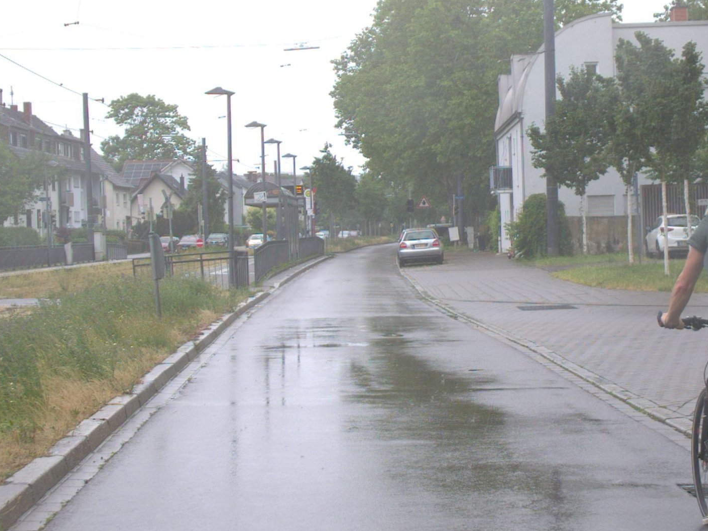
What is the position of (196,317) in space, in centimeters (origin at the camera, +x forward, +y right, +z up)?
(2286, -208, -68)

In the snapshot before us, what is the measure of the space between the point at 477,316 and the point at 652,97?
13.6 meters

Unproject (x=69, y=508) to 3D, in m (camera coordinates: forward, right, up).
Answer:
(9.54, -1.57, -1.33)

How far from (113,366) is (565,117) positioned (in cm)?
4486

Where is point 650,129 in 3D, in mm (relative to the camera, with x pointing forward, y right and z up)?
(39965, 6851, 3114)

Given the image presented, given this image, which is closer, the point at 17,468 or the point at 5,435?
the point at 17,468

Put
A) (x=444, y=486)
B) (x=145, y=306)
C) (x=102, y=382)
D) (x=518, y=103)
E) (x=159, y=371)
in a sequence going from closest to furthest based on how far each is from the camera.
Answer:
(x=444, y=486), (x=102, y=382), (x=159, y=371), (x=145, y=306), (x=518, y=103)

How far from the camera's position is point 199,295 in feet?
86.9

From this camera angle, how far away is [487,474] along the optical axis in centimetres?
1087

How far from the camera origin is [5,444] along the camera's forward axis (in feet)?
37.0

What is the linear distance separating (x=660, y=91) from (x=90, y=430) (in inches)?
1183

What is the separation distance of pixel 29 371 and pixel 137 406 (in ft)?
2.92

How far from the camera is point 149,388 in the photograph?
581 inches

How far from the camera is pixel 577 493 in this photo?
9.78m

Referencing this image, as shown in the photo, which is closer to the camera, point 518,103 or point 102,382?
point 102,382

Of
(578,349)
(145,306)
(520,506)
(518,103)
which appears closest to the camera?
(520,506)

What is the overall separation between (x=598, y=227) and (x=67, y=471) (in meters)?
49.9

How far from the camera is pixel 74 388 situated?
14.3m

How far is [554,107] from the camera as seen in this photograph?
6657cm

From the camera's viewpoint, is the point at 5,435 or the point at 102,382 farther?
the point at 102,382

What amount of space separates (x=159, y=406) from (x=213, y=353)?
5.96 meters

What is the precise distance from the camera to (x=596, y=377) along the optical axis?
17.2 m

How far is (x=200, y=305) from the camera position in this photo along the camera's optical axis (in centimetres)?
2643
